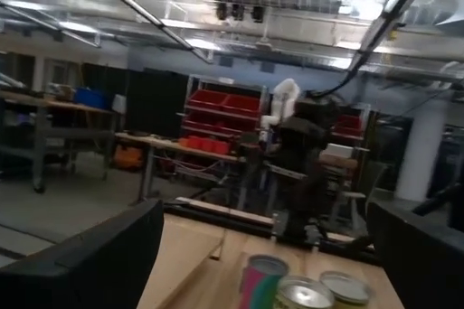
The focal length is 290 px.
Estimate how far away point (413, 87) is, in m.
4.70
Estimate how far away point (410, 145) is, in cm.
471.9
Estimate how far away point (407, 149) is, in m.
4.73
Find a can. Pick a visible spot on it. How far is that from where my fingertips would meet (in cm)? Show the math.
Where the fingertips would meet: pixel (272, 216), depth ≈ 11.0 cm
Can: pixel (304, 298), depth ≈ 33.5 cm
Forward = object depth − fingertip depth = 33.5 − 11.0 = 22.5 cm
Right of the fingertips ≈ 5.8 cm
Down from the fingertips ≈ 13.4 cm
Distance = √(forward² + right² + down²) = √(22.5² + 5.8² + 13.4²) = 26.8 cm
